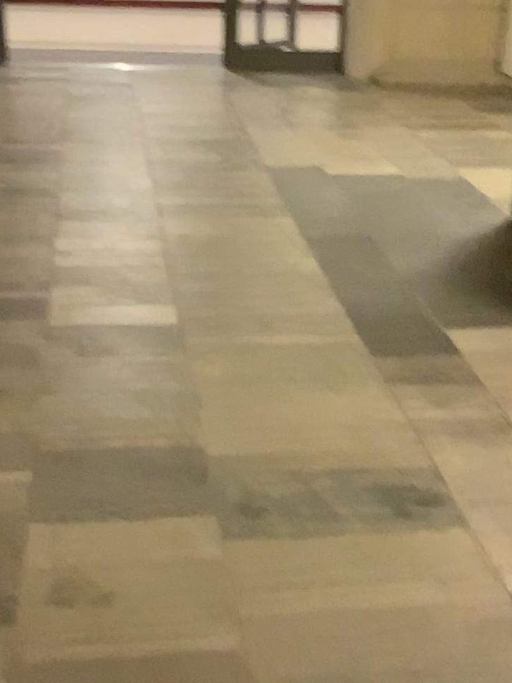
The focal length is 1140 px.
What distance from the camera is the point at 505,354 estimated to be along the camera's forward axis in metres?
3.80

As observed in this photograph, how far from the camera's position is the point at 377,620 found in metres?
2.39

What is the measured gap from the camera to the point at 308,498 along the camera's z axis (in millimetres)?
2853

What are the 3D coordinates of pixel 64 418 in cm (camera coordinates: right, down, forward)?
(-54, 22, 321)

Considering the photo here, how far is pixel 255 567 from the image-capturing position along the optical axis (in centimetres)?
255

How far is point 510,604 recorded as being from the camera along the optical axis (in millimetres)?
2463

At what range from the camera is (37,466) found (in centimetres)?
295

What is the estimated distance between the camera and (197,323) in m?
3.92

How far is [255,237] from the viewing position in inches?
190

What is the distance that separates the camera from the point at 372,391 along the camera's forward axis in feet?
11.4
